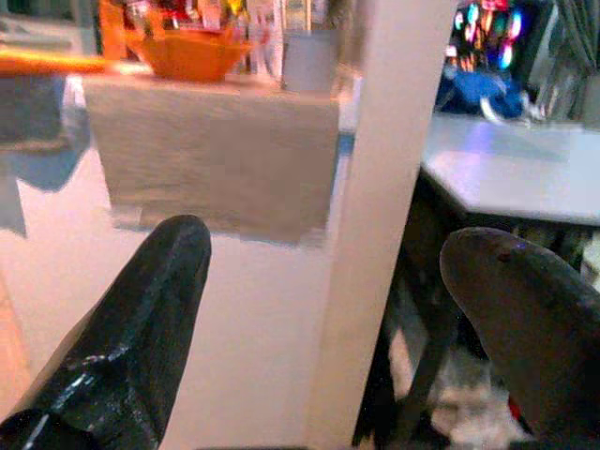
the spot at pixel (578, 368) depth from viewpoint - 6.3 centimeters
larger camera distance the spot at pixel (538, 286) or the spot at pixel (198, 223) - The spot at pixel (198, 223)
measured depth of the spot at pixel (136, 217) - 57.9 centimeters
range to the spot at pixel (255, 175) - 52.7 centimeters
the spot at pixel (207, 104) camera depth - 48.5 centimeters
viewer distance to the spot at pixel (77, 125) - 50.4 centimeters
